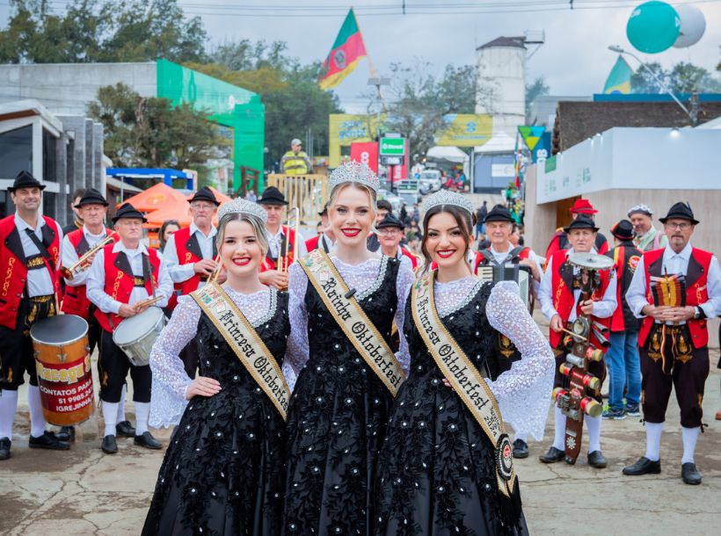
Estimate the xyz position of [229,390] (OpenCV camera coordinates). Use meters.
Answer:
(-0.53, 0.50, 3.56)

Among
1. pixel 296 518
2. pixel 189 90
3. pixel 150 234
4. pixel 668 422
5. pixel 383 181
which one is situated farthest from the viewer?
pixel 383 181

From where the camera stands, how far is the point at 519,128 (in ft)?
75.4

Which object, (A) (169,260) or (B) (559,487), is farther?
(A) (169,260)

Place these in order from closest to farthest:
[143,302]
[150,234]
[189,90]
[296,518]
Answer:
[296,518]
[143,302]
[150,234]
[189,90]

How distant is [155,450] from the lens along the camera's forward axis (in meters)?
6.33

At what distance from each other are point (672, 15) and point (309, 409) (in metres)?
11.5

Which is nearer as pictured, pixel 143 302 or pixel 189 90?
pixel 143 302

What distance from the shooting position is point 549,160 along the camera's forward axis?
16422mm

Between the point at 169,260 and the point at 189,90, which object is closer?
the point at 169,260

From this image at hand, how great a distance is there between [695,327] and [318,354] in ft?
9.96

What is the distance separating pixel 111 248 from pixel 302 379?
322cm

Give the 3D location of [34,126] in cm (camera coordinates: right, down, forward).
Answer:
(-441, -191, 1184)

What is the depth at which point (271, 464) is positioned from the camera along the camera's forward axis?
3463 mm

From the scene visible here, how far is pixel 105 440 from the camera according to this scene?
626cm

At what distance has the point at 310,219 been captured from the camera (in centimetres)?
1730

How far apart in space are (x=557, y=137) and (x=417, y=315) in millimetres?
14933

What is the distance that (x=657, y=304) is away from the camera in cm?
568

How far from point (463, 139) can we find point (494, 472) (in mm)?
54117

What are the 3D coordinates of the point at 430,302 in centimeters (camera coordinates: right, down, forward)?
(27, 13, 339)

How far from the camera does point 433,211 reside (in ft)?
11.5

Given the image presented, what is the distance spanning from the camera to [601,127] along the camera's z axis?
1606 centimetres

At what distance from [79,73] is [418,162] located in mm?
23414
